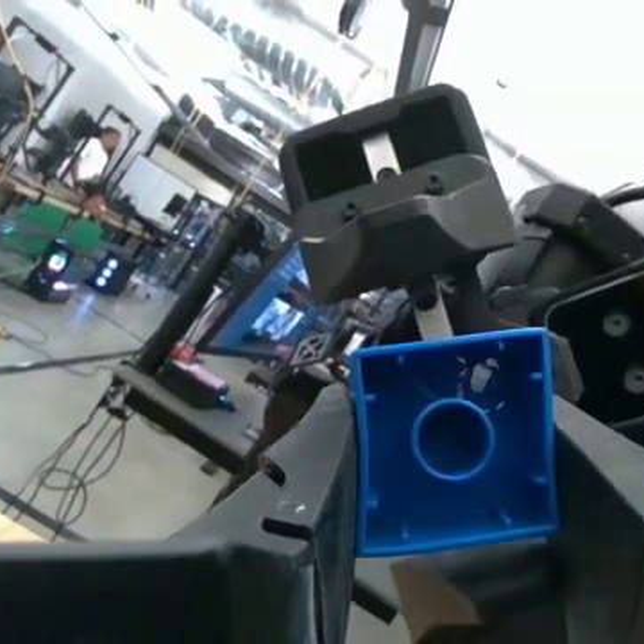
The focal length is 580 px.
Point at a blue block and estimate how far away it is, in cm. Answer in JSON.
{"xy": [455, 440], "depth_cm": 9.9}
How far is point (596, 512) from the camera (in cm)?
7.2
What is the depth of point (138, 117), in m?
4.63
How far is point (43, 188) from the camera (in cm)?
425.7
